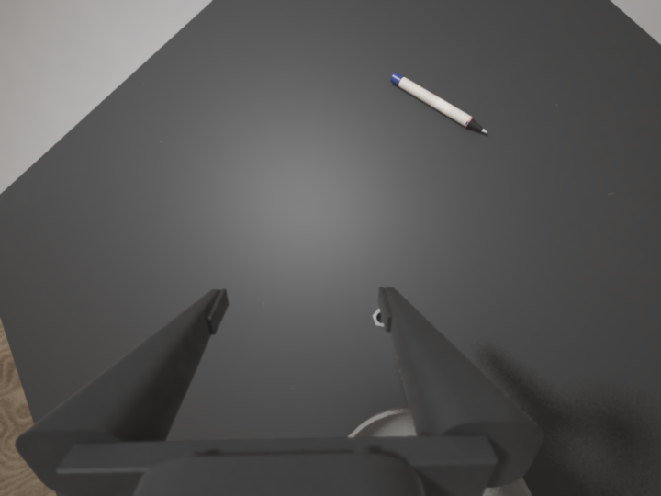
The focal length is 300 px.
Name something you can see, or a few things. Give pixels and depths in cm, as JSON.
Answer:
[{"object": "pen", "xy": [436, 102], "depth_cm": 29.3}, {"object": "nut", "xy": [376, 320], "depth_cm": 28.7}]

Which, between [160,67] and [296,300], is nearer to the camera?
[296,300]

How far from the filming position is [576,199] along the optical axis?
0.862 feet

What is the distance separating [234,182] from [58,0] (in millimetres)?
2406

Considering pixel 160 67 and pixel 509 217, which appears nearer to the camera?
pixel 509 217

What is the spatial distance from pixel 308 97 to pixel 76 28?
2.174 metres

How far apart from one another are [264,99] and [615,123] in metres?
0.343

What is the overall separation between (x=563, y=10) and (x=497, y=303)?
0.279 metres

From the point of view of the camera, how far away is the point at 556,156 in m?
0.270

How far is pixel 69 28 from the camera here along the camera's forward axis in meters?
1.679

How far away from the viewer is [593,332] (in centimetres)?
25.0

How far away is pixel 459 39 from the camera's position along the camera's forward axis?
0.993 ft

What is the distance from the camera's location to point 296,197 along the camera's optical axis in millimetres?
331

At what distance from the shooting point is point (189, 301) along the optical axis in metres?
0.352

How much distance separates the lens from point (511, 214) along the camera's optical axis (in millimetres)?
274

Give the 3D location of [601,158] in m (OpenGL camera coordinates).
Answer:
(0.235, 0.077, -0.261)

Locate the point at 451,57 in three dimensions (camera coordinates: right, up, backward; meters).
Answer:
(0.121, 0.191, -0.303)

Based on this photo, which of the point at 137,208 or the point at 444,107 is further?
the point at 137,208
